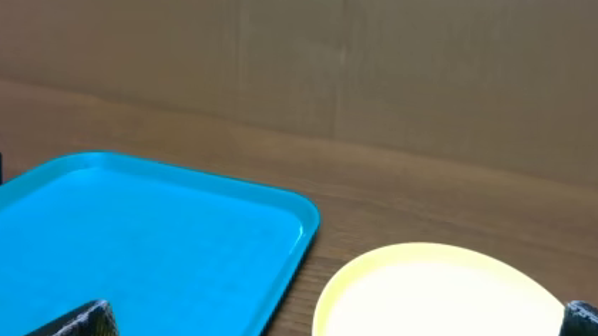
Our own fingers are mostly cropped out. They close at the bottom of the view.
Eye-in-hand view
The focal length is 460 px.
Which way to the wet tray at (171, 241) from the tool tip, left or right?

left

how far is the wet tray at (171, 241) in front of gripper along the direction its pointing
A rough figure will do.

27 cm

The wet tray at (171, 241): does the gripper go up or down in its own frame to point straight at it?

down

